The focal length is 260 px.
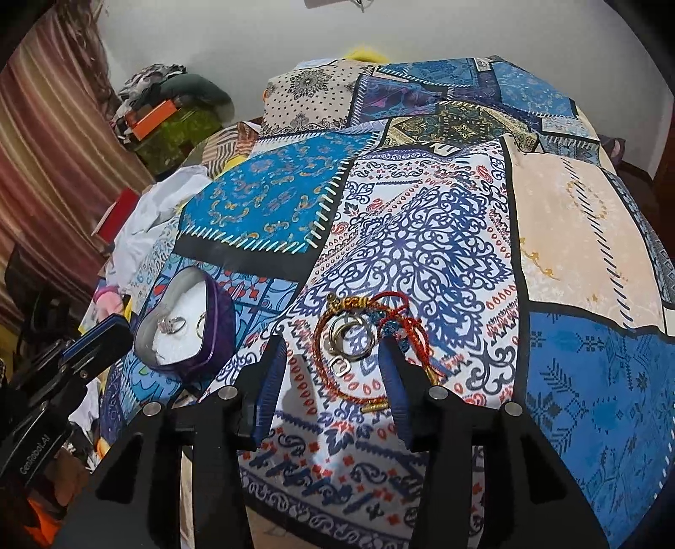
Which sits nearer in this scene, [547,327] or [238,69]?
[547,327]

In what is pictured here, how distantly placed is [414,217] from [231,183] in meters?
0.26

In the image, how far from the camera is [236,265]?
250 mm

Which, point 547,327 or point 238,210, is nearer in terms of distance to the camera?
point 547,327

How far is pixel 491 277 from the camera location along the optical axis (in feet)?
0.42

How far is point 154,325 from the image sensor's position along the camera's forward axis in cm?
20.5

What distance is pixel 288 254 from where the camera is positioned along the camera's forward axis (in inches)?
9.22

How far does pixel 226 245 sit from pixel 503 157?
11.25 inches

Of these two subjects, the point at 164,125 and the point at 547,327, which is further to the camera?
the point at 164,125

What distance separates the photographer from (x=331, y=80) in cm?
45.9

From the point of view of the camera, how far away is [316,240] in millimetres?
235

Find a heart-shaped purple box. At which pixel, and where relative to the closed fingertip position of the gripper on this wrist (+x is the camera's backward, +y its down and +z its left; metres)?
(220, 321), offset (-0.054, -0.005, 0.083)

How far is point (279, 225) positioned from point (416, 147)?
0.17 metres

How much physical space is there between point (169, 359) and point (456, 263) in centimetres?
21.6

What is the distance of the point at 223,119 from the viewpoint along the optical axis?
147.2 centimetres

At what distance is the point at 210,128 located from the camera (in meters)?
1.38

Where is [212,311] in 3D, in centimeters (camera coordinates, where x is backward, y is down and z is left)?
(-18.1, 2.3, 8.7)

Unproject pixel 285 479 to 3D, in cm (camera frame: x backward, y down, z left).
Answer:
(-9.2, 9.1, 2.0)

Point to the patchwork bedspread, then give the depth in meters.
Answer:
(422,237), 0.146 meters
